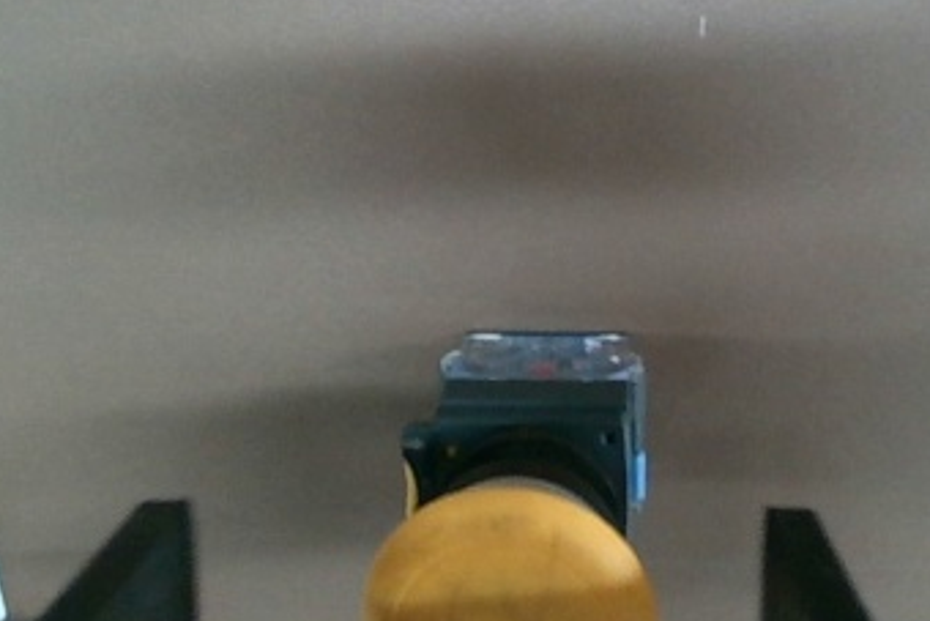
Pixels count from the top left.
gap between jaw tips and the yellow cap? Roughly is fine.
Roughly 0.03 m.
